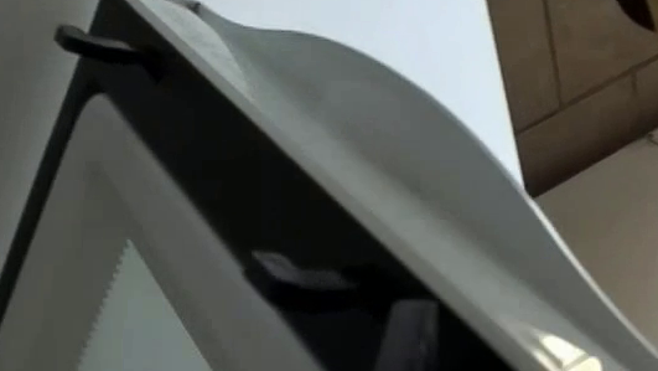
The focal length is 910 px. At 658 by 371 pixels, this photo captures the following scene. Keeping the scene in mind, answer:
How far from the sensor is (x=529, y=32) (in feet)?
4.413

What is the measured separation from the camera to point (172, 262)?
8.61 inches

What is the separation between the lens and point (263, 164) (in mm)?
203

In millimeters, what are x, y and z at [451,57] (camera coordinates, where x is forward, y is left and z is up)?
(439, -59, 62)

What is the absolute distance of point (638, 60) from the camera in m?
1.459

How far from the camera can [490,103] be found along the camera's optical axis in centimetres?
45.6

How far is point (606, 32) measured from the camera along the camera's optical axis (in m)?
1.406

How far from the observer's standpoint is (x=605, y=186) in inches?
57.43

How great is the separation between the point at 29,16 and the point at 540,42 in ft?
3.600

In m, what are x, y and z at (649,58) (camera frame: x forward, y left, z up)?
(1.472, -0.535, 0.215)

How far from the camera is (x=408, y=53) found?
0.428 m

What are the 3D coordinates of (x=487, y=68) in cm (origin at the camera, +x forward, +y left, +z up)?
(44.9, -7.8, 5.8)

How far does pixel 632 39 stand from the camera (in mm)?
1438
